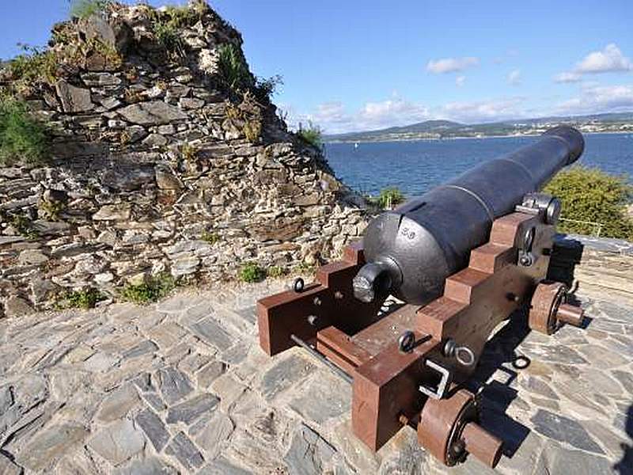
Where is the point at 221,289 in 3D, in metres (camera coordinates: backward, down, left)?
(-5.16, 0.71, 1.30)

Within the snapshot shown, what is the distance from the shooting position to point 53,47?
15.3ft

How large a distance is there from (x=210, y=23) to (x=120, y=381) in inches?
201

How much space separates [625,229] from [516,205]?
8.98 meters

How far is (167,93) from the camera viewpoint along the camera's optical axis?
4.79 m

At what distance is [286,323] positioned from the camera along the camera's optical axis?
10.2ft

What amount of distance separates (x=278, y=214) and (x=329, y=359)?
295 centimetres

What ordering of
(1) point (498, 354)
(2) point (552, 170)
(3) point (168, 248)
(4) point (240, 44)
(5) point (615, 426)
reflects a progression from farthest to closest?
1. (4) point (240, 44)
2. (3) point (168, 248)
3. (2) point (552, 170)
4. (1) point (498, 354)
5. (5) point (615, 426)

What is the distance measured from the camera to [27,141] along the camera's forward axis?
4020 millimetres

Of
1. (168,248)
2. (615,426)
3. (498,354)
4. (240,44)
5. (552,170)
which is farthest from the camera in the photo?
(240,44)

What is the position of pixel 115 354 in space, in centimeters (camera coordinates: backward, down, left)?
(-369, 115, 197)

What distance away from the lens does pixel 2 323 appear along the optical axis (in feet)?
14.3

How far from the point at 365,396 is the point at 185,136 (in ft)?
13.4

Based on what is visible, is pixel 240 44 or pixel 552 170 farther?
pixel 240 44

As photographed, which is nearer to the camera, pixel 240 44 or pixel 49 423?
pixel 49 423

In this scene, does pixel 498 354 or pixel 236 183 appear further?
pixel 236 183

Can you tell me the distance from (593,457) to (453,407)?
44.6 inches

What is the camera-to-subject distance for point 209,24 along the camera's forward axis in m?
5.66

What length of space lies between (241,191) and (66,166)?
2.09 meters

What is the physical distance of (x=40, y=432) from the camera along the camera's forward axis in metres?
2.77

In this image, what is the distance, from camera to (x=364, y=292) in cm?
247

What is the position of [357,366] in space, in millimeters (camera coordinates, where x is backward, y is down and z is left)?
(-2662, 913, -289)

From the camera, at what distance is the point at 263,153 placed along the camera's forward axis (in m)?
5.23
